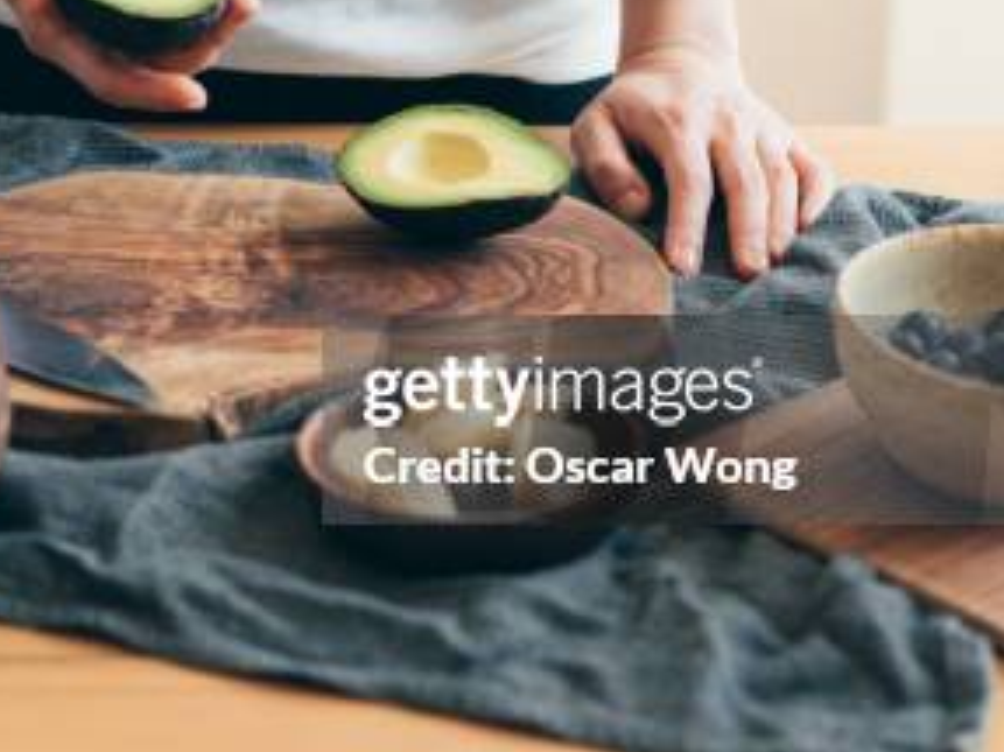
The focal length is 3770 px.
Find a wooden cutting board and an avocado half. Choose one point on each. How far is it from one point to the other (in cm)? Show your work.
Wooden cutting board: at (260, 285), depth ~ 151.4 cm
Avocado half: at (453, 173), depth ~ 156.7 cm
Offset across the image ~ 9.4 cm
Depth offset = 156.7 - 151.4 = 5.3 cm
Distance = sqrt(offset across the image**2 + depth offset**2) = sqrt(9.4**2 + 5.3**2) = 10.8 cm
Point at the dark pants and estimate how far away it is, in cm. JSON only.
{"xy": [26, 82], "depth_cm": 182.6}
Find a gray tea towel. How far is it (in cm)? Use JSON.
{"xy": [250, 505], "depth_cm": 135.3}
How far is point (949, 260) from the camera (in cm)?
141.9
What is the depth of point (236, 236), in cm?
156.0
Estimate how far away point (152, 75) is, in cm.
157.2
